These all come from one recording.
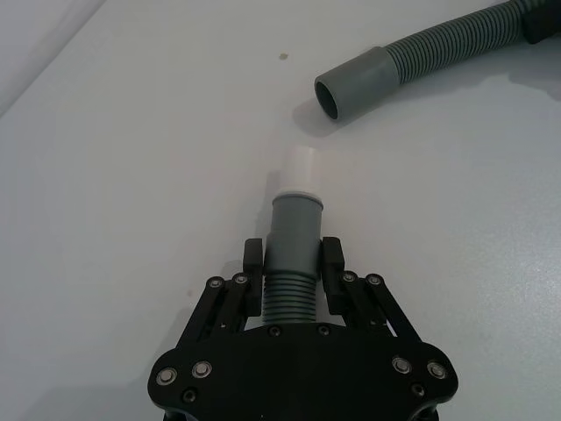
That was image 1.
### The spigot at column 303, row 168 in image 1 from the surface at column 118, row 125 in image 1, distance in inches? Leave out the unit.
4.0

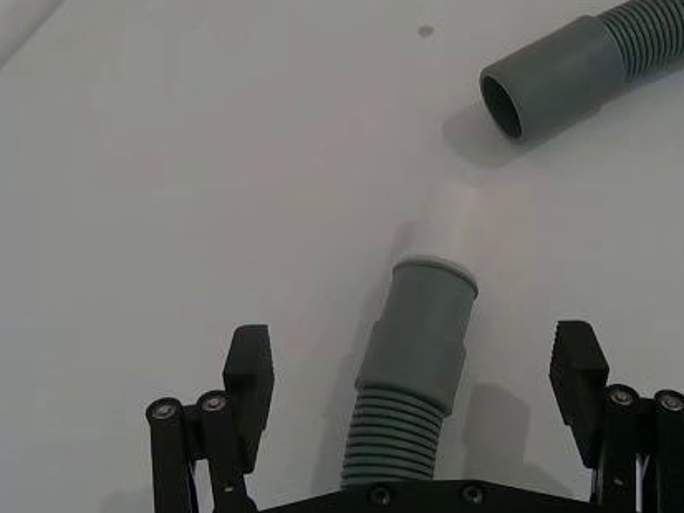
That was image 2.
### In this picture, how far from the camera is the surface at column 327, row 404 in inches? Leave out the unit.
6.4

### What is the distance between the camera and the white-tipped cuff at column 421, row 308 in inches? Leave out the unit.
6.2

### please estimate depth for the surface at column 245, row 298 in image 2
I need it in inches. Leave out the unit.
7.1

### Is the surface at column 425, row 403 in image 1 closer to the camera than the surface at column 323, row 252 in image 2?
Yes

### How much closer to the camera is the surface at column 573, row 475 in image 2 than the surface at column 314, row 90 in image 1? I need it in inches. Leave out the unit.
1.8

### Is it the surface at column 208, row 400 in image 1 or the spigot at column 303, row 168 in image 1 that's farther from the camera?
spigot at column 303, row 168 in image 1

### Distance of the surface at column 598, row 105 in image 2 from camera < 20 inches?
Yes

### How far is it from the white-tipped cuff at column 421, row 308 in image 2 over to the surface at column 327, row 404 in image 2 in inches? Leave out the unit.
1.3

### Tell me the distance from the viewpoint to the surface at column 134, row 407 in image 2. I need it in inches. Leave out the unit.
6.5

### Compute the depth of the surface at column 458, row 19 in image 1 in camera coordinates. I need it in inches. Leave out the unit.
7.3

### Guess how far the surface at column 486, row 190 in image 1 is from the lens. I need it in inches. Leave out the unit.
6.6

